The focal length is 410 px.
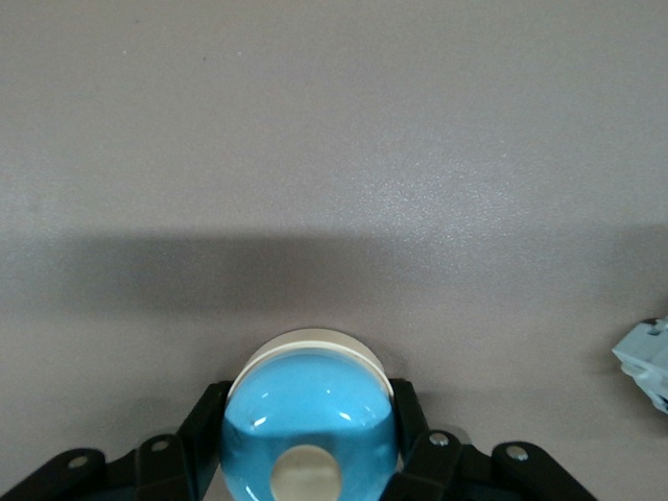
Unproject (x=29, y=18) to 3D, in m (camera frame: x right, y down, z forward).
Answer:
(-0.111, -0.085, 0.146)

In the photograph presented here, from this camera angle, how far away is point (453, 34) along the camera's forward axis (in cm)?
14.8

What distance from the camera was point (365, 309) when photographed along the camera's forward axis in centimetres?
15.1

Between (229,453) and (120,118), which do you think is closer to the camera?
(229,453)

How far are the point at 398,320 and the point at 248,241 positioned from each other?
0.206 ft

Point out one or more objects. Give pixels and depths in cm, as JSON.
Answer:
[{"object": "blue bell", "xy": [310, 412], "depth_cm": 11.6}]

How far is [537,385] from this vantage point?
15.2 centimetres

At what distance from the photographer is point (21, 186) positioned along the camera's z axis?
0.484ft

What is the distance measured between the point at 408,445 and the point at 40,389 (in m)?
0.136

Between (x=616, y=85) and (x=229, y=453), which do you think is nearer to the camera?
(x=229, y=453)

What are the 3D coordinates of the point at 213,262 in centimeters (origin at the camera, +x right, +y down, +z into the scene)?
(-4.5, 0.4, 14.9)

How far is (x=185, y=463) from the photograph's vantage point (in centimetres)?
10.3

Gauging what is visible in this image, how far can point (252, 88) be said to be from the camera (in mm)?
148

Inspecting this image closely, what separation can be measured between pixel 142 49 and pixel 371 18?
85 millimetres

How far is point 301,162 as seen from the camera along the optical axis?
0.149 metres

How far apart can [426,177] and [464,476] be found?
3.82 inches

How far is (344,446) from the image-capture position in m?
0.115
